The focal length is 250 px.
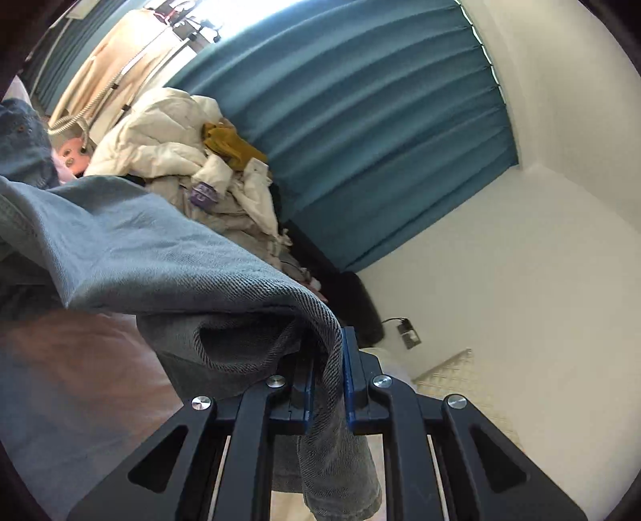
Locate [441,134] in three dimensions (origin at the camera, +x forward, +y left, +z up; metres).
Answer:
(1.250, -0.724, 0.843)

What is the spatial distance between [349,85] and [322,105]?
0.604 feet

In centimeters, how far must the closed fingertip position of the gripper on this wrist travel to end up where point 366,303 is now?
138.4

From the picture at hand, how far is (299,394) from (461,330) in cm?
126.1

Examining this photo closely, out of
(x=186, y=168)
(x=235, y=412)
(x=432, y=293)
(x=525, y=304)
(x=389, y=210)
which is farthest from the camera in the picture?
(x=389, y=210)

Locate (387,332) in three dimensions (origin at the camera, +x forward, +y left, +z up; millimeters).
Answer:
(1359, -352, -361)

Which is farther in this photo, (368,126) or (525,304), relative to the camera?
(368,126)

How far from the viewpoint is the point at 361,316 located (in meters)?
1.410

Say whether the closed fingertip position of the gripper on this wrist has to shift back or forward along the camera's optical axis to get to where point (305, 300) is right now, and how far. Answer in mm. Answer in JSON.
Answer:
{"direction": "back", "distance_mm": 45}

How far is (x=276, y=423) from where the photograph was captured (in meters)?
0.061

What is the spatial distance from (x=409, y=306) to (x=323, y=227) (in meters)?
0.715

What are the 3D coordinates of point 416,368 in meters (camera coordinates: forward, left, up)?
(1.117, -0.460, -0.502)

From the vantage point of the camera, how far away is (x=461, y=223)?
1502 mm

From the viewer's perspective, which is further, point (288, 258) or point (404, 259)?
point (404, 259)

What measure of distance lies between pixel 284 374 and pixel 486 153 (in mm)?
1963

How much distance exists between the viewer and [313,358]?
0.087 metres

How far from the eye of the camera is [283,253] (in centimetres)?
136.0

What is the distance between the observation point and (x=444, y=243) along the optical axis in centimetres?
149.7

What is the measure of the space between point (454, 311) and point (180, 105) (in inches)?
62.96

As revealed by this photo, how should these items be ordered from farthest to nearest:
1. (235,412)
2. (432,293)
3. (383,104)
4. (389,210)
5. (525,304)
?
(389,210) > (432,293) > (383,104) > (525,304) > (235,412)

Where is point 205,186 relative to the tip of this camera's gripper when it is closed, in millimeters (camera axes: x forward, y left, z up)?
(573, 395, 306)

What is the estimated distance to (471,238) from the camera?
1384 mm

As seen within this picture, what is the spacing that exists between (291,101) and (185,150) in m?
0.617

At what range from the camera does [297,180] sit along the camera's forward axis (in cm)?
130.2

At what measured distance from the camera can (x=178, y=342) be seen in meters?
0.080

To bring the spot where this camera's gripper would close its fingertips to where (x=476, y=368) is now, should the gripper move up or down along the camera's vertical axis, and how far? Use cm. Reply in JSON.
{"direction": "down", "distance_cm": 40.2}
